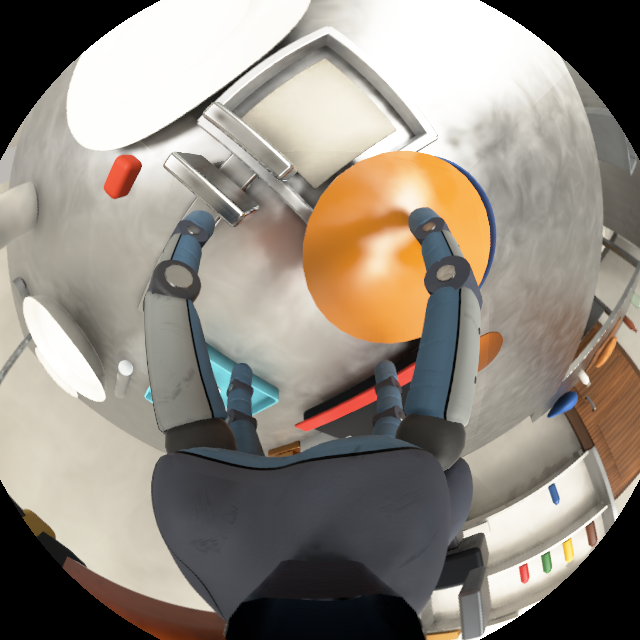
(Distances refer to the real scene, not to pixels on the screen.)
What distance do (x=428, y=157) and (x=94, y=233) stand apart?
33.6 cm

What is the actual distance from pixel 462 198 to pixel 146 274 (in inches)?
11.82

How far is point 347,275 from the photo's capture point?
142mm

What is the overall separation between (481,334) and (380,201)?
0.274 metres

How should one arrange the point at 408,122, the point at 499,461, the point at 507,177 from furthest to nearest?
the point at 499,461 > the point at 507,177 > the point at 408,122

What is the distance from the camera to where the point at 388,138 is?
12.5 centimetres

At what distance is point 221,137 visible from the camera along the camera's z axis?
10.4 cm

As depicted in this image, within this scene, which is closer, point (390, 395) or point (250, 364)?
point (390, 395)

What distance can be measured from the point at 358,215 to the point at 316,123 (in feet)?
0.298

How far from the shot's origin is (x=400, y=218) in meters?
0.117

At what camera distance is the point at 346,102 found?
0.343 feet

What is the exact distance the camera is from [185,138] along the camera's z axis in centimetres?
11.0

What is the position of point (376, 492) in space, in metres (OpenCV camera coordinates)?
(0.008, 0.023, 0.022)

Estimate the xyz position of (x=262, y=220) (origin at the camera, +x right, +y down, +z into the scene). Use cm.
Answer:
(-4.9, -8.4, 16.5)

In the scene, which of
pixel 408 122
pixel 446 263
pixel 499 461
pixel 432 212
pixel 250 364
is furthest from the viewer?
pixel 499 461

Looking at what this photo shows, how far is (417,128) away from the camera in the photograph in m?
0.109

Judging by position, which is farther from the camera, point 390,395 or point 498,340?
point 498,340

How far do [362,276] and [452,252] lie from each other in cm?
7.9

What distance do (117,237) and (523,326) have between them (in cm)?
60.6

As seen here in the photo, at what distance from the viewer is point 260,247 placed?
0.179 m

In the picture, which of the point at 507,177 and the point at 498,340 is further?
the point at 498,340

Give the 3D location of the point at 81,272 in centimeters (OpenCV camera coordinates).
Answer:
(-32.9, -6.6, 15.9)

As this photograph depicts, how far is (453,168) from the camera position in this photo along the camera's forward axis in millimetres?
99
